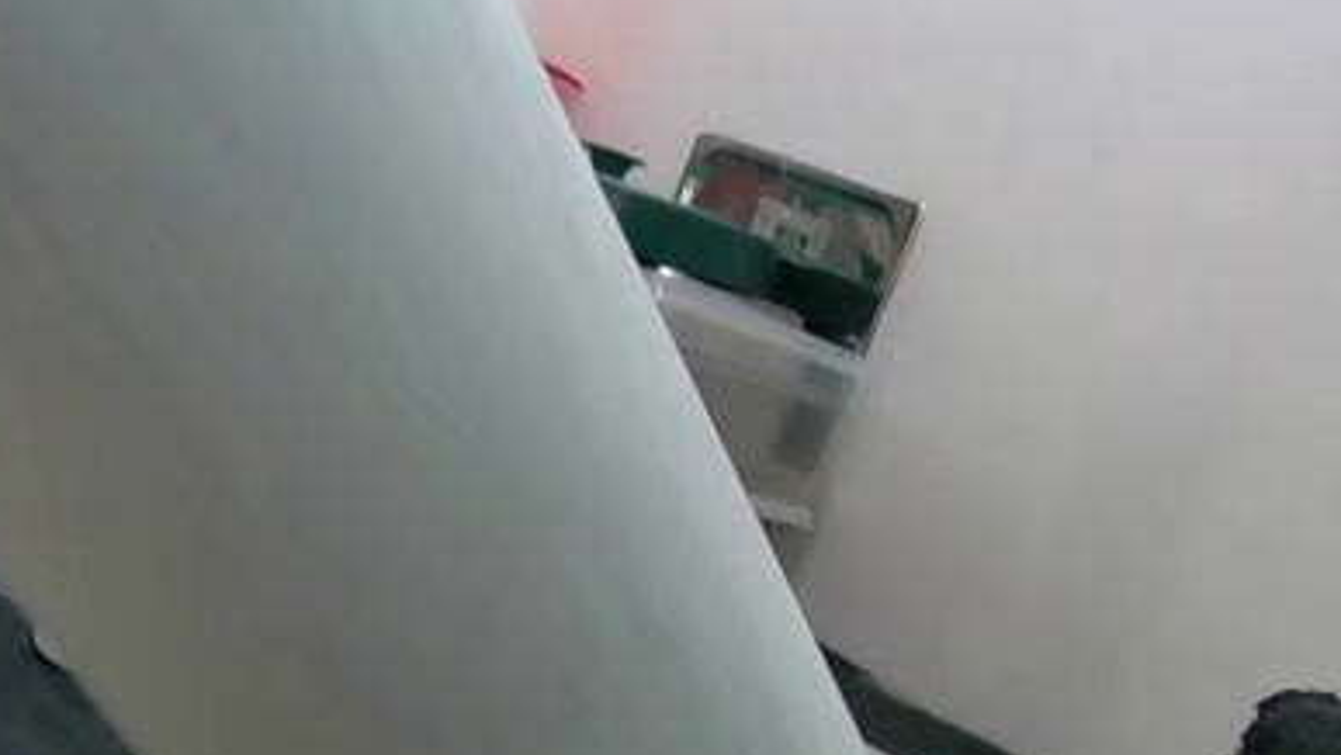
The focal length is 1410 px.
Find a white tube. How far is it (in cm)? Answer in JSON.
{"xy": [95, 53], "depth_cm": 5.6}
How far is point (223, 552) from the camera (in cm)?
5.8
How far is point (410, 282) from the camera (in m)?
0.059
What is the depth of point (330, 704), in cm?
5.9
